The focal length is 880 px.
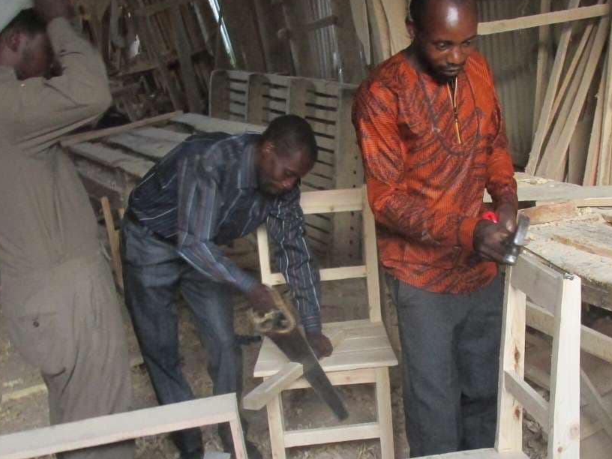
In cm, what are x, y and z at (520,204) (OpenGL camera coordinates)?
(96, 11, -389)

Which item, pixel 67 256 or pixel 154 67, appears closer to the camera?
pixel 67 256

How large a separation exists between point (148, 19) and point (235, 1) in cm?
251

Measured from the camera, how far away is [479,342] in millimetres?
3020

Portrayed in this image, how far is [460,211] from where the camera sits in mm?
2886

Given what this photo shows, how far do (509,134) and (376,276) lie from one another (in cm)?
280

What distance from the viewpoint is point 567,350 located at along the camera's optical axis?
2.11 meters

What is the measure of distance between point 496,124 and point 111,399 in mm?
1676

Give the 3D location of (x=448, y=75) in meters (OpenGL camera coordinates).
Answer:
(0.44, 0.47, -2.74)

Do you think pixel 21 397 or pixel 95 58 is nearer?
pixel 95 58

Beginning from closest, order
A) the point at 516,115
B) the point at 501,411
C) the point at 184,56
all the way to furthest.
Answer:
the point at 501,411, the point at 516,115, the point at 184,56

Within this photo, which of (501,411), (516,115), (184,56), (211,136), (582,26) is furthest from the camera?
(184,56)

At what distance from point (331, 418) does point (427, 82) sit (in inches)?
79.1

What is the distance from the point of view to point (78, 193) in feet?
9.93

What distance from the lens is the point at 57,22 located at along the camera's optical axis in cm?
286

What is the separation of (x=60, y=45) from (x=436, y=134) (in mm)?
1199

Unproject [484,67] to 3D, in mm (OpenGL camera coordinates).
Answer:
(600, 541, -2984)

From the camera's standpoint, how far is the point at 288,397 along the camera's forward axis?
4.34 metres

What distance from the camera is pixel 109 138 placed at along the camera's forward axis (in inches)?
287

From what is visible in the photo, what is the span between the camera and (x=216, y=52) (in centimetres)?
1049

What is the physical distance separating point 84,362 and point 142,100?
9.31 metres

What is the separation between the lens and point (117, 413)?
123 inches
